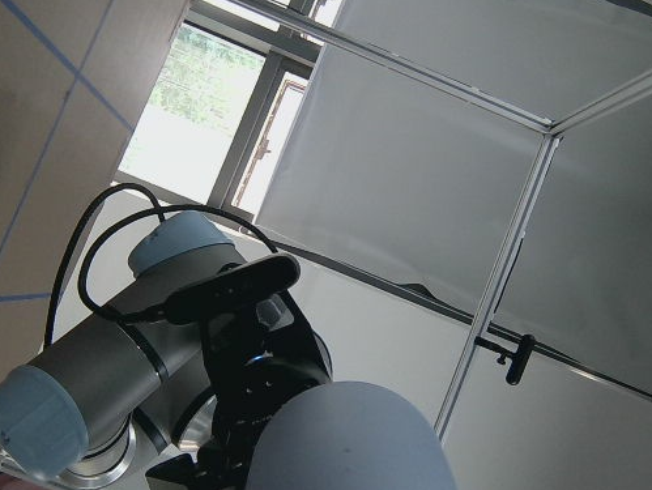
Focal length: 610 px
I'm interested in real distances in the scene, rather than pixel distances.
**Measure the straight-line distance from the spot at pixel x=535, y=444 to the spot at pixel x=418, y=165.**
1.35 meters.

**How far does the camera sit from the spot at pixel x=41, y=150?**
0.97 meters.

**Distance of the spot at pixel x=455, y=89 from the lens?**
1.45 meters.

**The spot at pixel x=621, y=374 and the spot at pixel x=105, y=55: which is further from the camera?**
The spot at pixel x=621, y=374.

**What is the distance between the spot at pixel x=455, y=89 and the spot at pixel x=621, y=374, measured point to point?**
1.97 meters.

**What's the distance from my viewpoint to the spot at pixel x=535, y=444?**
2.69 meters.

**Any idea how far the spot at pixel x=20, y=293 is from the spot at pixel x=41, y=150?**
0.30 meters.

**Checking: how far is the spot at pixel x=418, y=165 from my camera right now?**
2.78 meters.

